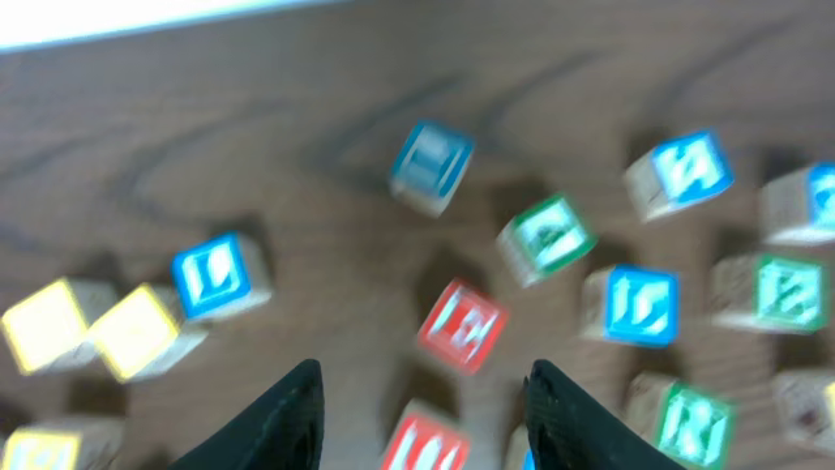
**You're trying to reach the blue block at (642, 289). Move left or right?**
right

**In the photo, does the yellow block at (45, 324) appear to the left of the hand?**
Yep.

**Give the depth of the yellow block at (45, 324) relative to the camera. Use centimetres. No need to be exact.**
19

